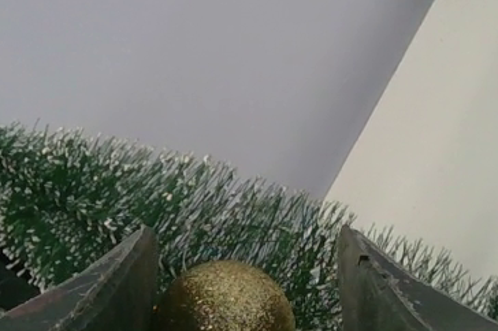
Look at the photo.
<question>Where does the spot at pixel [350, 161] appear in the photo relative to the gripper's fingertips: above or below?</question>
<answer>In the photo, the spot at pixel [350, 161] is above the gripper's fingertips.</answer>
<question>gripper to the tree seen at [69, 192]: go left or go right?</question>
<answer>To grasp the tree seen at [69, 192], the jaws have to slide left.</answer>
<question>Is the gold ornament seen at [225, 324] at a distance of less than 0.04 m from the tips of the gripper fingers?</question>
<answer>Yes.</answer>
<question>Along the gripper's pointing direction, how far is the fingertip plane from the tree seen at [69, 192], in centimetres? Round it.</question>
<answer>Along the tool axis, the tree seen at [69, 192] sits beyond the tool tip by 3 cm.</answer>
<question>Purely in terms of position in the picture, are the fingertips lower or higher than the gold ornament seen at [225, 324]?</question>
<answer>The fingertips are higher in the picture.</answer>
